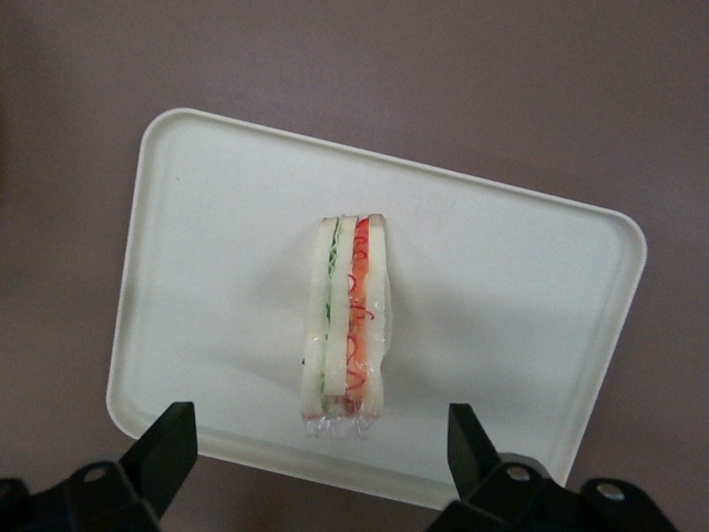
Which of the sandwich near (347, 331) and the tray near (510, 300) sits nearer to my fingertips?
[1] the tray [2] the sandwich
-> 2
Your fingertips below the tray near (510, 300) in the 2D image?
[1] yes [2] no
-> 1
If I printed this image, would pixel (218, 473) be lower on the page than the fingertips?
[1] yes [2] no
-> 1
